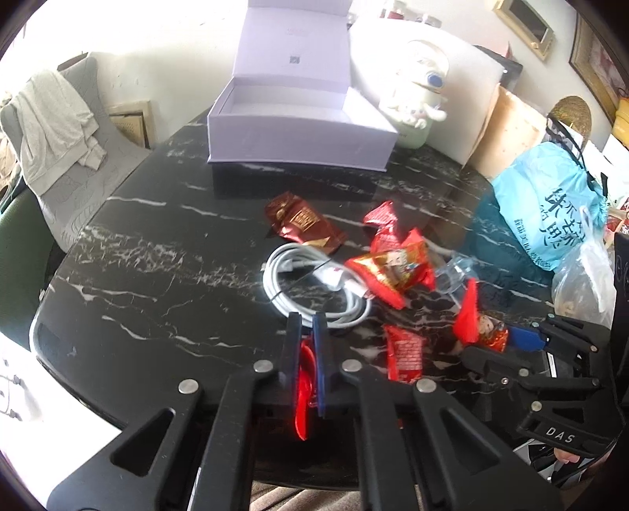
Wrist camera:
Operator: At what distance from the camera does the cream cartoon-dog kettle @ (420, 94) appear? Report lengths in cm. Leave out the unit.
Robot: 27.2
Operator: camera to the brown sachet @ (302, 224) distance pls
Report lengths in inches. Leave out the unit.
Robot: 7.8
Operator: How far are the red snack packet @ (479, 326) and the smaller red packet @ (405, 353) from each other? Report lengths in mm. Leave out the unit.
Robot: 54
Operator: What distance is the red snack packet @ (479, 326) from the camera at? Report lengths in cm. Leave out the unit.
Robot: 12.2
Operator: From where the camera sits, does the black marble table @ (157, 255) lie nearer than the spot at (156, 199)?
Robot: yes
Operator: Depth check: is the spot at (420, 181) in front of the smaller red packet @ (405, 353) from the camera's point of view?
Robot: no
